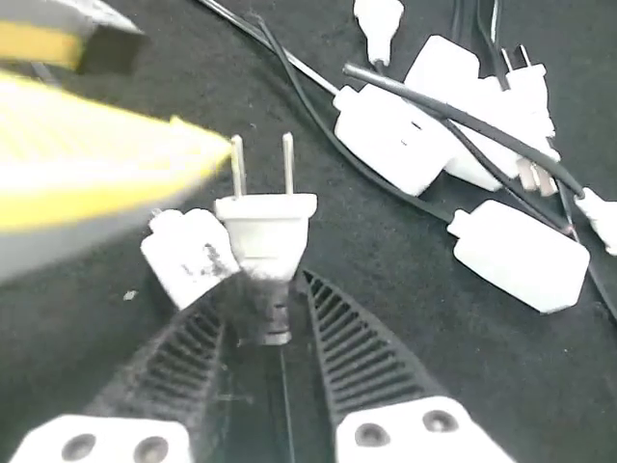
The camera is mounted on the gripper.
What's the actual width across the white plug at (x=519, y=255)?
3 centimetres
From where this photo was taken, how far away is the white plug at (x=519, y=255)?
18 centimetres
